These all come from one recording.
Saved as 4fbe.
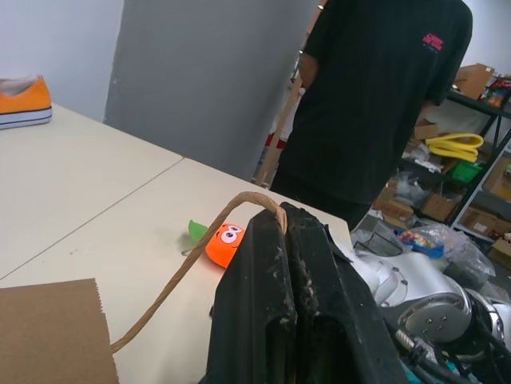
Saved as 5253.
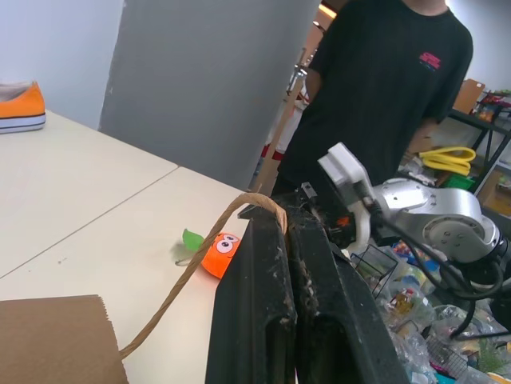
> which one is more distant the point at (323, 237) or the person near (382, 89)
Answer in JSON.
{"answer": "person near (382, 89)"}
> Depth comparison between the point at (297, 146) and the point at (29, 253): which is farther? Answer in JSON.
{"answer": "point at (297, 146)"}
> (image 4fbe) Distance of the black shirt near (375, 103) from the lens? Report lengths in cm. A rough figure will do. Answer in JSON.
{"answer_cm": 86}
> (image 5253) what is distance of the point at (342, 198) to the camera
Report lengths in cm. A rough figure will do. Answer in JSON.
{"answer_cm": 29}
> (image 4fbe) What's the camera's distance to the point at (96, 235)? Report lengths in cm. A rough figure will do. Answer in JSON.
{"answer_cm": 37}
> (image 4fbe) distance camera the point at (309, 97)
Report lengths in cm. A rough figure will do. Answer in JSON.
{"answer_cm": 91}
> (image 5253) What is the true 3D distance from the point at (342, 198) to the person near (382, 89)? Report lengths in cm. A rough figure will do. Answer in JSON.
{"answer_cm": 71}
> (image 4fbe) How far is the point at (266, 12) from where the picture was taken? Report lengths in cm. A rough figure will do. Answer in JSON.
{"answer_cm": 91}
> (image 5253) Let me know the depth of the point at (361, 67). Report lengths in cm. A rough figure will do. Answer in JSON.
{"answer_cm": 87}
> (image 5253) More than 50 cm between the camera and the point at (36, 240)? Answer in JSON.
{"answer": false}
